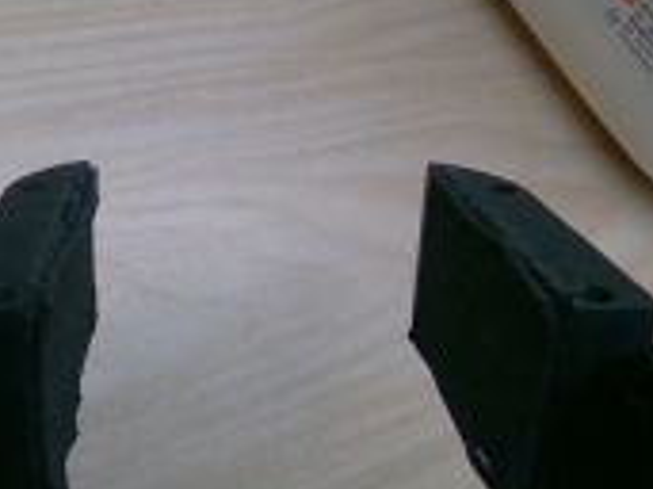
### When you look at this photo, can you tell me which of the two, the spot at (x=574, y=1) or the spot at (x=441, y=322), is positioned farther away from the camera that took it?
The spot at (x=574, y=1)

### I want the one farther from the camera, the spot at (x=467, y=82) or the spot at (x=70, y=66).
The spot at (x=467, y=82)

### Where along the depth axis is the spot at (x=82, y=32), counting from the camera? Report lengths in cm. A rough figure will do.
Roughly 18 centimeters

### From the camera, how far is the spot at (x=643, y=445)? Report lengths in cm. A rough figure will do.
Roughly 8 centimeters

